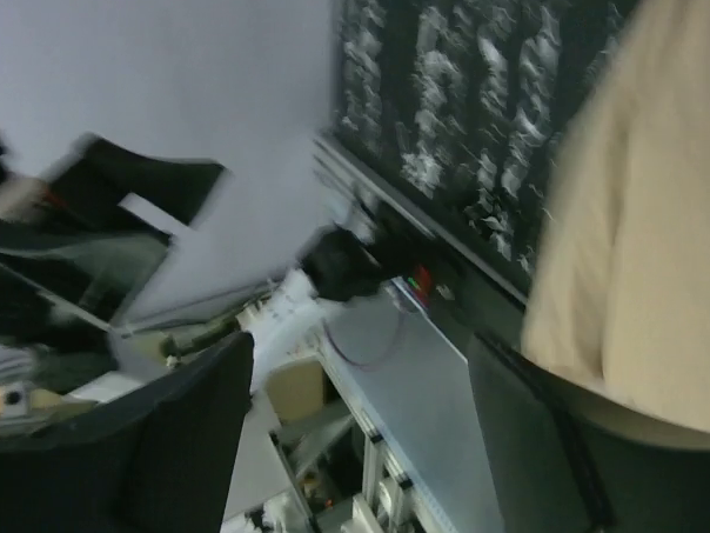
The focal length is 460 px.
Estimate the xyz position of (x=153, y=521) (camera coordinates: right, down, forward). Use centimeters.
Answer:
(-3.5, 4.5, 7.9)

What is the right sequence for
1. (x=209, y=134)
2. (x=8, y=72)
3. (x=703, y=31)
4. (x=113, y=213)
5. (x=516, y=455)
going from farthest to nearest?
(x=209, y=134) → (x=8, y=72) → (x=113, y=213) → (x=703, y=31) → (x=516, y=455)

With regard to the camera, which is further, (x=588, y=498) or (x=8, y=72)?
(x=8, y=72)

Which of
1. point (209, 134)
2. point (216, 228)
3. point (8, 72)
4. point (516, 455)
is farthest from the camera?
point (216, 228)

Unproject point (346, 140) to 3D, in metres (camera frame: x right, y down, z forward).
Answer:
(-0.013, -0.194, 0.717)

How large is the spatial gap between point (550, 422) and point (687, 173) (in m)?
0.272

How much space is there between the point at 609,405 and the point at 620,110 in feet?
0.941

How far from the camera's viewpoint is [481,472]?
62.0 centimetres

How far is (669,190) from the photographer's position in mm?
294

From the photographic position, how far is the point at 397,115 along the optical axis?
57.5cm

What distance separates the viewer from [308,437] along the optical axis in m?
2.471

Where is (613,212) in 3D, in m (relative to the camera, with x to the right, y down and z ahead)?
(0.190, -0.040, 0.333)

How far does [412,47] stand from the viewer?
1.691 feet

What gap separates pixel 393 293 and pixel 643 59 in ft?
1.576

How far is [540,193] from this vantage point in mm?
410

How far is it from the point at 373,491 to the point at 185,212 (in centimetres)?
85.4

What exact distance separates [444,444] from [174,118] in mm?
631

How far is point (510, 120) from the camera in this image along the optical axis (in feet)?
1.367

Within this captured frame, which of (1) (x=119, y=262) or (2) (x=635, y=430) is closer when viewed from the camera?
(2) (x=635, y=430)

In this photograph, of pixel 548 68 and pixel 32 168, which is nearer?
pixel 548 68

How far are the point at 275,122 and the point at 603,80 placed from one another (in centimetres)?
53.7

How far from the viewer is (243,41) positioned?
2.169 ft

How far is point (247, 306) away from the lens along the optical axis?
36.31 inches
